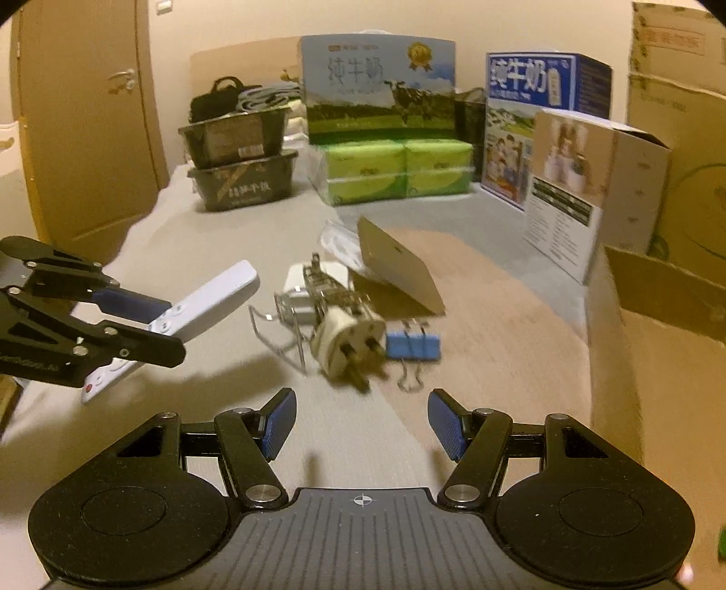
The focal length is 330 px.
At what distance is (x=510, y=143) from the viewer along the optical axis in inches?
19.10

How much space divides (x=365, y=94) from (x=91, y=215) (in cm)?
171.0

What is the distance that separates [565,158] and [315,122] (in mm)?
387

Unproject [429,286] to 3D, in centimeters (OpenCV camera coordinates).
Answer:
(6.3, -2.5, 30.8)

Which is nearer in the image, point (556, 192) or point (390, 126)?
point (556, 192)

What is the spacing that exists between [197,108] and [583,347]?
1.61m

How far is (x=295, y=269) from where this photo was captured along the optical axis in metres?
0.31

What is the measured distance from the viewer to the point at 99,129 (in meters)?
1.13

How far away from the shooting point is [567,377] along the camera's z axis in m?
0.22

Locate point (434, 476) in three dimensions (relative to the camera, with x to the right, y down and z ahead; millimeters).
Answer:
(41, 91, 173)

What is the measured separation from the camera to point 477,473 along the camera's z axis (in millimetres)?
63

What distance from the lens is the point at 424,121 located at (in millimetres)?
528

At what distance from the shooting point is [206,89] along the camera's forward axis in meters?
1.19

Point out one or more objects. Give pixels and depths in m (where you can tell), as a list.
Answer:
- plastic bag (336,238): 0.326 m
- white plug adapter (347,338): 0.214 m
- white product box (586,191): 0.285 m
- door (86,127)
- blue binder clip (413,347): 0.243 m
- white charger (300,284): 0.284 m

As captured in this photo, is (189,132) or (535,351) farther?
(189,132)

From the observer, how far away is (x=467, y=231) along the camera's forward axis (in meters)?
0.43

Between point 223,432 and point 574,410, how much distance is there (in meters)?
0.22

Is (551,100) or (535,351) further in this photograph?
(551,100)
